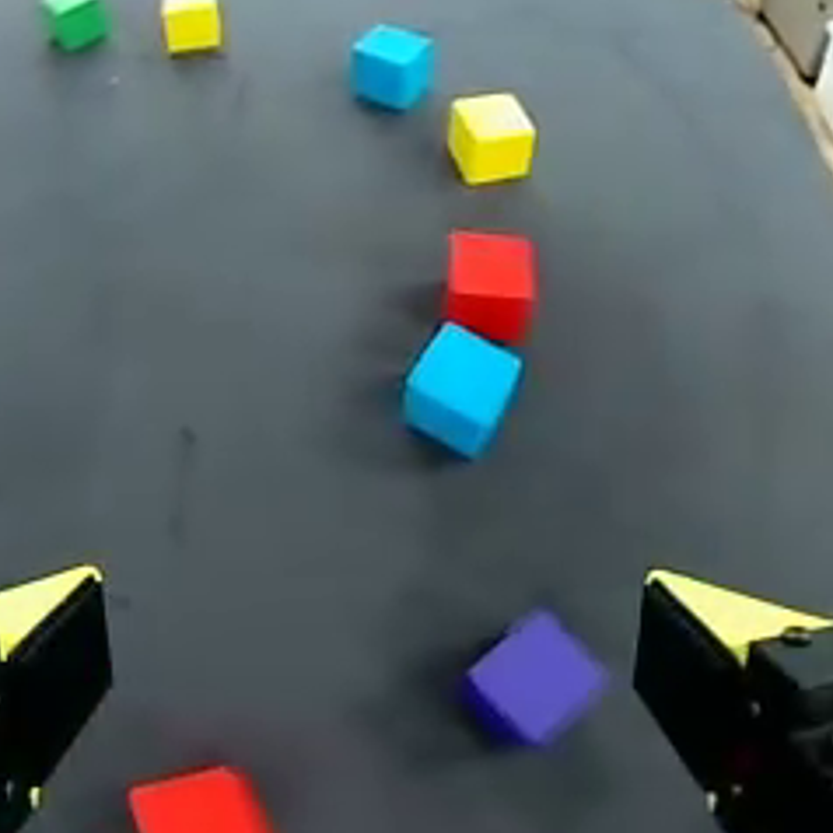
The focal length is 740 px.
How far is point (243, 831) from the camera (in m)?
0.16
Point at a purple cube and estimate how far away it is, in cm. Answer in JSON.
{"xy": [533, 684], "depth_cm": 18.6}
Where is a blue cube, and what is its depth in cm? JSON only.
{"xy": [463, 383], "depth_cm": 24.5}
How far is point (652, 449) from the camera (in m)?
0.26
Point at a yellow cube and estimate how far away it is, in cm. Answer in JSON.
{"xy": [495, 138], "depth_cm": 32.2}
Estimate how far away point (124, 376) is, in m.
0.28
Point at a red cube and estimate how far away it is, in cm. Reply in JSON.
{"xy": [488, 264], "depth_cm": 27.6}
